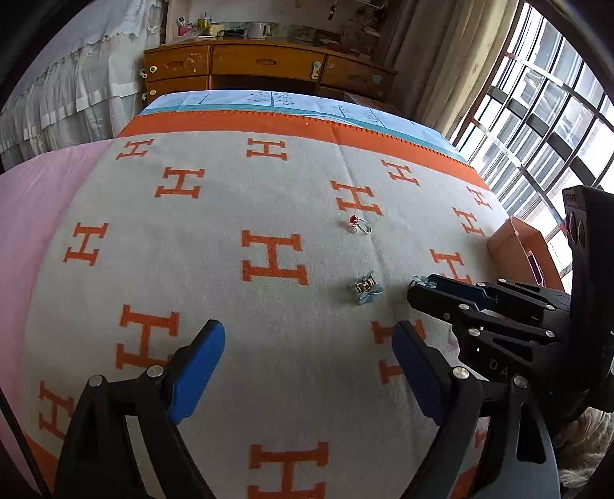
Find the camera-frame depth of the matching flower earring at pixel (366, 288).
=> 16.1 cm
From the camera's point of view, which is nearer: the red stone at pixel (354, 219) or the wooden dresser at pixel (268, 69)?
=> the red stone
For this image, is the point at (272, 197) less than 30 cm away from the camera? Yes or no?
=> yes
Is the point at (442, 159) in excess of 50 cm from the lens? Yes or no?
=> no
